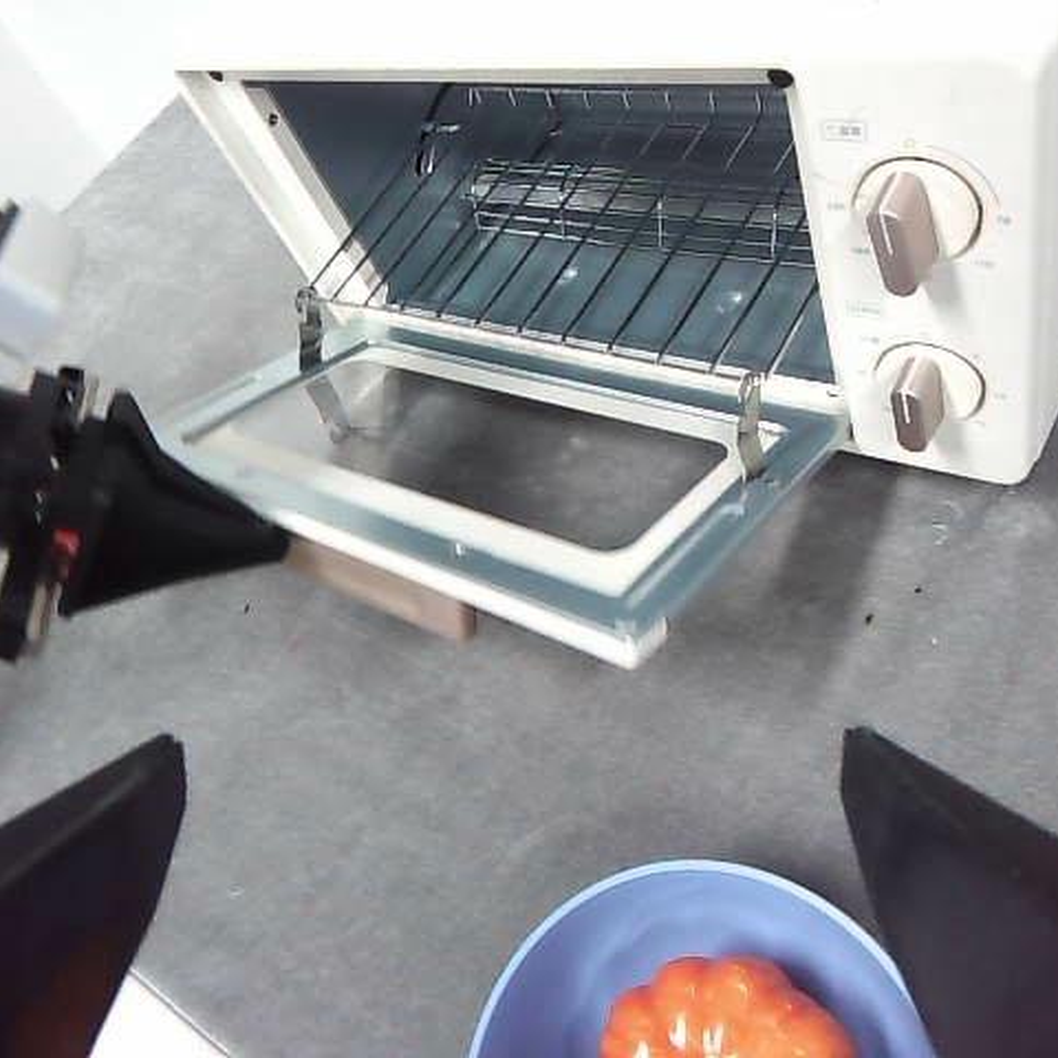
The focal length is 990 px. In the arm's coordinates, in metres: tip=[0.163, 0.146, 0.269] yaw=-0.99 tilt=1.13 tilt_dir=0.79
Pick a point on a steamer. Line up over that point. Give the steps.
Steamer: pixel (931, 135)
Where the gripper would land: below the image
Error right in the image ≈ 0.093 m
Error up in the image ≈ 0.197 m
Image right, in the arm's axes = (cos(yaw), sin(yaw)) = (cos(-0.99), sin(-0.99)) = (0.549, -0.836)
Image up, in the arm's axes = (-sin(yaw), cos(yaw)) = (0.836, 0.549)
Move = error right × image right + error up × image up = 0.093 × (0.549, -0.836) + 0.197 × (0.836, 0.549) = (0.216, 0.030) m
New position = tip + move = (0.163, 0.146) + (0.216, 0.030) = (0.379, 0.176) m
Length of the move = √(0.216² + 0.030²) = 0.218 m
Lined up already (within 0.02 m)? 0.218 ≥ 0.02, so no
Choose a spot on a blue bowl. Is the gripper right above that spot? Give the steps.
Blue bowl: pixel (547, 1010)
Where the gripper would land: below the image
Error right in the image ≈ -0.077 m
Error up in the image ≈ 0.032 m
Image right, in the arm's axes = (cos(yaw), sin(yaw)) = (cos(-0.99), sin(-0.99)) = (0.549, -0.836)
Image up, in the arm's axes = (-sin(yaw), cos(yaw)) = (0.836, 0.549)
Move = error right × image right + error up × image up = -0.077 × (0.549, -0.836) + 0.032 × (0.836, 0.549) = (-0.016, 0.082) m
New position = tip + move = (0.163, 0.146) + (-0.016, 0.082) = (0.147, 0.228) m
Length of the move = √((-0.016)² + 0.082²) = 0.084 m
Lined up (within 0.02 m)? 0.084 ≥ 0.02, so no
